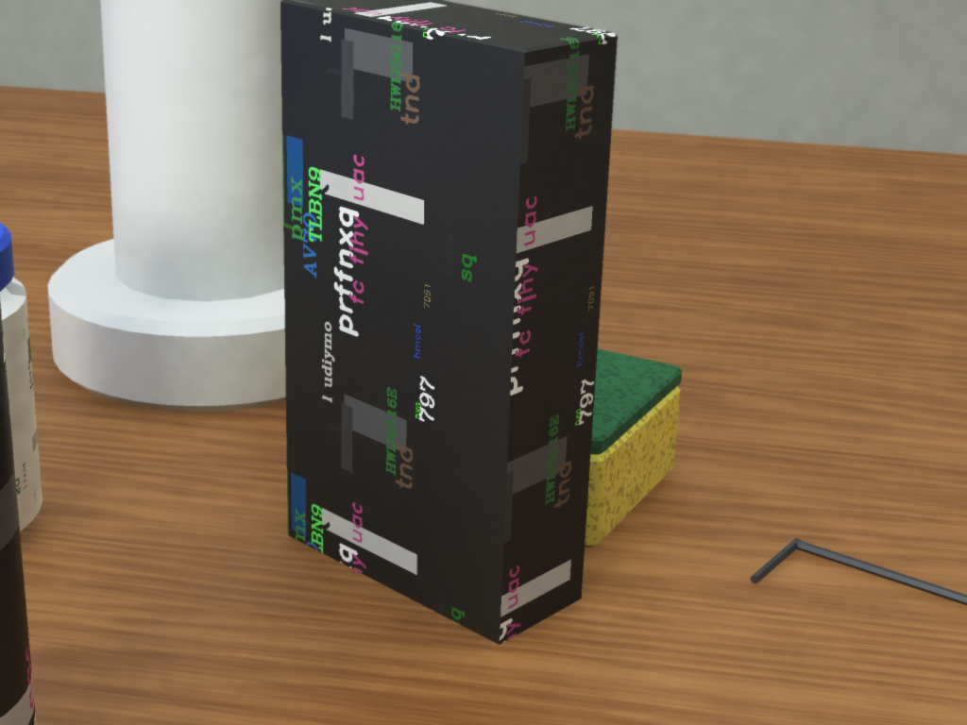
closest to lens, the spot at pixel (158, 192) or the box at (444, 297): the box at (444, 297)
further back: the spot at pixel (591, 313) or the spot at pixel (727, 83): the spot at pixel (727, 83)
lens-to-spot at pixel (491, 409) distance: 42.1 centimetres
